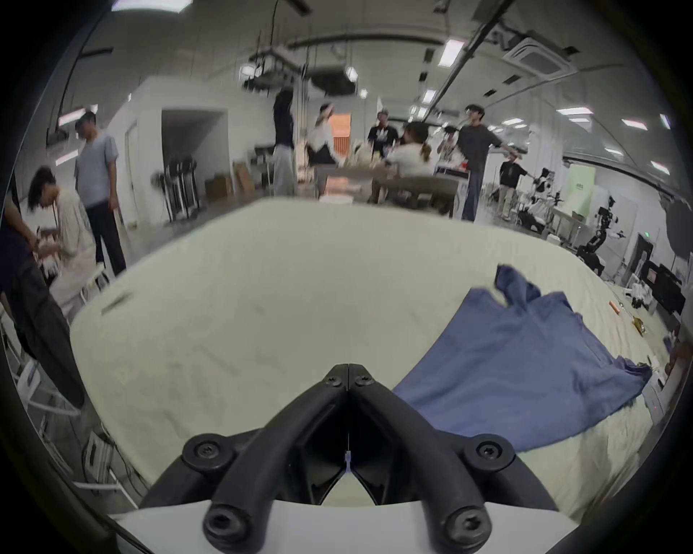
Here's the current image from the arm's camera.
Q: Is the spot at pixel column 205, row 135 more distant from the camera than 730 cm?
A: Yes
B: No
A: B: No
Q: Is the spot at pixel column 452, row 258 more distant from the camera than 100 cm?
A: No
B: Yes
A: A: No
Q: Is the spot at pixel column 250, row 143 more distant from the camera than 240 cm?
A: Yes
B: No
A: A: Yes
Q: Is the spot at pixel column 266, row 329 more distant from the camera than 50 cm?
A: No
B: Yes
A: A: No
